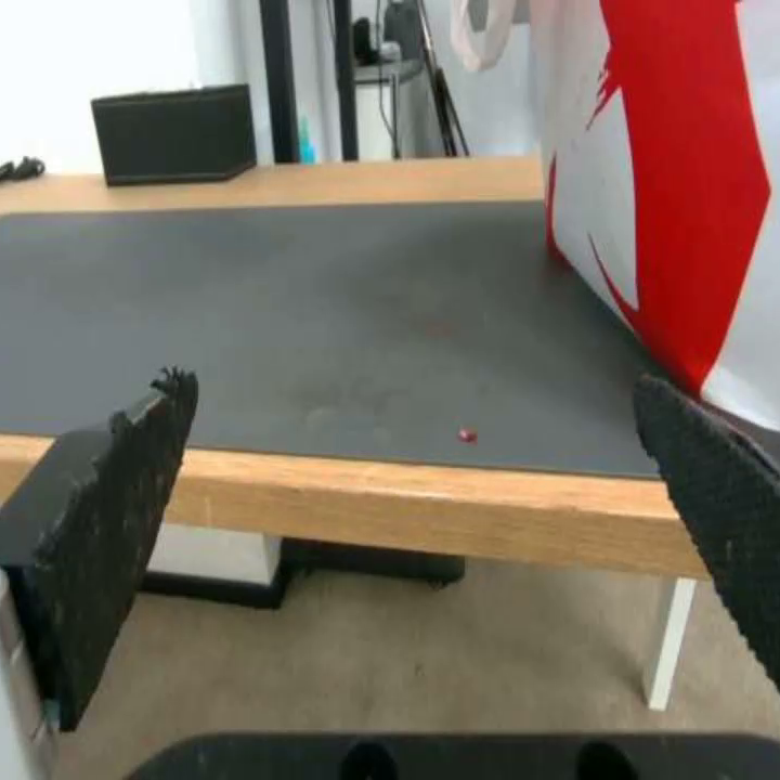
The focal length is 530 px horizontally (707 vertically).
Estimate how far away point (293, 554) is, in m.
1.30
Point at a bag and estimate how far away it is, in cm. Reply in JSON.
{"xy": [718, 131], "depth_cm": 19.3}
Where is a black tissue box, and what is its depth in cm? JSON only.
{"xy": [191, 133], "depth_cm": 76.6}
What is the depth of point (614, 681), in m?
1.05
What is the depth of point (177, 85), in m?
0.88
